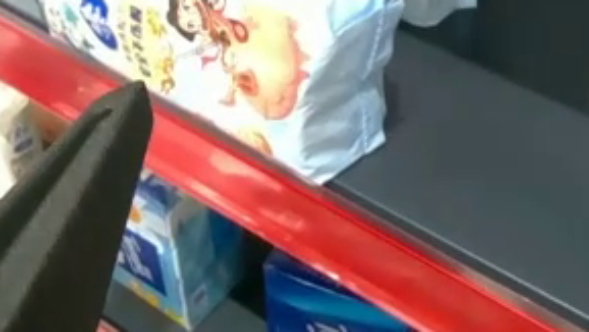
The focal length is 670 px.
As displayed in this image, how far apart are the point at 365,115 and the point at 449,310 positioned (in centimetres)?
10.5

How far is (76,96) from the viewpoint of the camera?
1.372 feet

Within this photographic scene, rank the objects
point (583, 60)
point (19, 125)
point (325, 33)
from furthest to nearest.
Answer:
point (19, 125) → point (583, 60) → point (325, 33)

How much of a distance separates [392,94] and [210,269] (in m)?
0.386

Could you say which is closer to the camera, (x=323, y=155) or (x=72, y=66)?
(x=323, y=155)

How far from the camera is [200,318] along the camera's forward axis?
0.751 m

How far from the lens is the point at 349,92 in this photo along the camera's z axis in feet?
1.039

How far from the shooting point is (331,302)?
619 millimetres

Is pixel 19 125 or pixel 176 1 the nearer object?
pixel 176 1

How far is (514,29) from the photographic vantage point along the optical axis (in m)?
0.434

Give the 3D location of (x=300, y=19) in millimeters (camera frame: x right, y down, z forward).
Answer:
(3, -60, 271)

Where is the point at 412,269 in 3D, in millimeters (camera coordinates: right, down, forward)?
(58, 50, 323)

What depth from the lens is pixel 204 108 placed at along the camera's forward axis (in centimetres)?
34.8

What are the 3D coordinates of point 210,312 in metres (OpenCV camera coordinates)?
(-0.091, 0.162, 0.763)

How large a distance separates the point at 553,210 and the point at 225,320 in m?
0.495

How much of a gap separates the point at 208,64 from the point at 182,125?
6.3cm

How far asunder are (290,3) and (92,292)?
0.634ft

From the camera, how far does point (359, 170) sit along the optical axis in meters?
0.354

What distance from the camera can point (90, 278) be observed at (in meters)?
0.101

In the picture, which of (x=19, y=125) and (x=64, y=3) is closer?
(x=64, y=3)

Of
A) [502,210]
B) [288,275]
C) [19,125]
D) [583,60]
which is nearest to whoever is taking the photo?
[502,210]

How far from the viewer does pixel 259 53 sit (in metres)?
0.296

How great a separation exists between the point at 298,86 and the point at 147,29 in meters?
0.094
